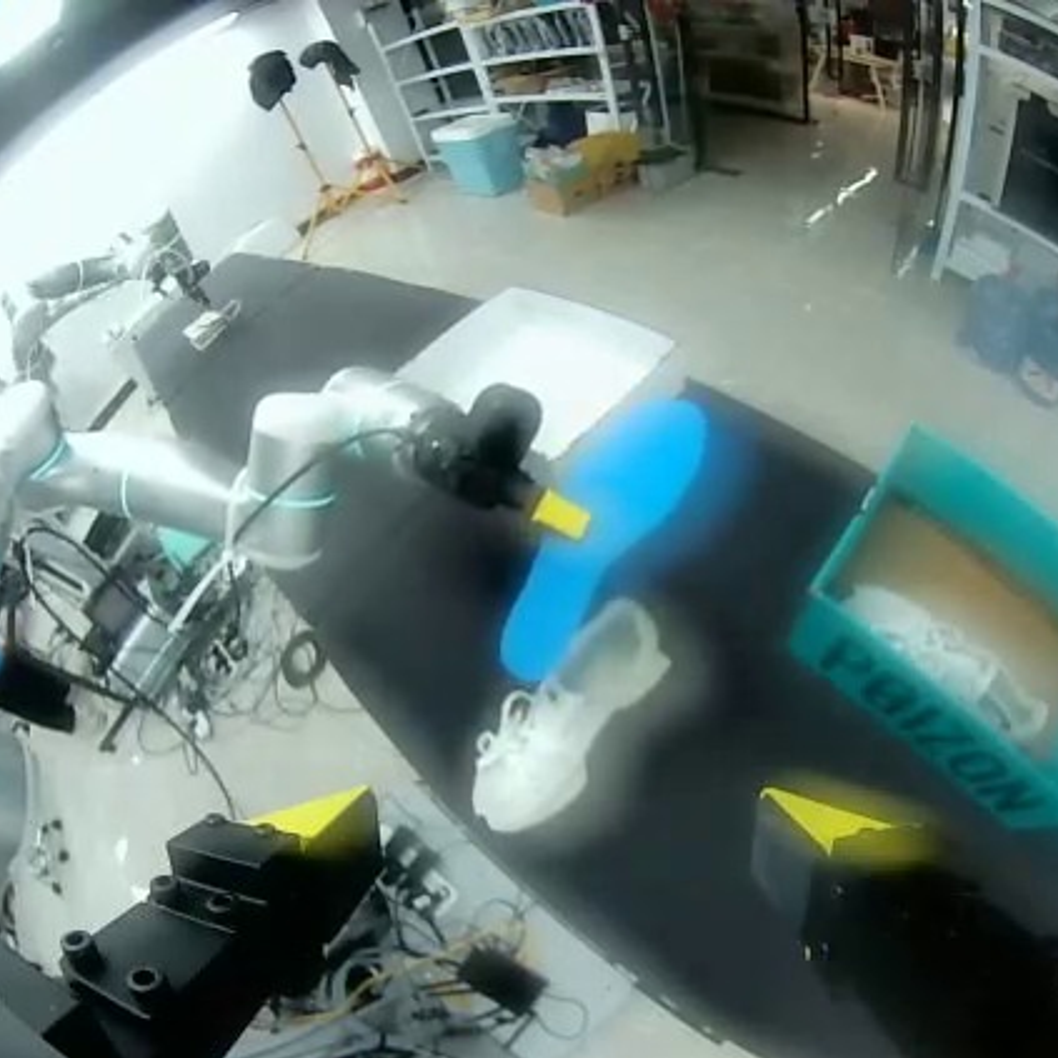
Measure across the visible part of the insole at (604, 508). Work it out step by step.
True span ≈ 25.0 cm
Edge pixels: (500, 646), (686, 401)
Apparent span = √((686 - 500)² + (646 - 401)²) = 308 px
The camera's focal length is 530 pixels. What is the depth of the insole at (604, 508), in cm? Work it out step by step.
Depth = focal length · true span / apparent span = 530 · 25.0 / 308 = 43.0 cm
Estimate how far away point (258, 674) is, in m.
1.645
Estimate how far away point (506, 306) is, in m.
0.851
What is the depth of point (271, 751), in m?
1.519
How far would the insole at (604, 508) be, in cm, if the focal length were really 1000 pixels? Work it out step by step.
Depth = focal length · true span / apparent span = 1000 · 25.0 / 308 = 81.2 cm
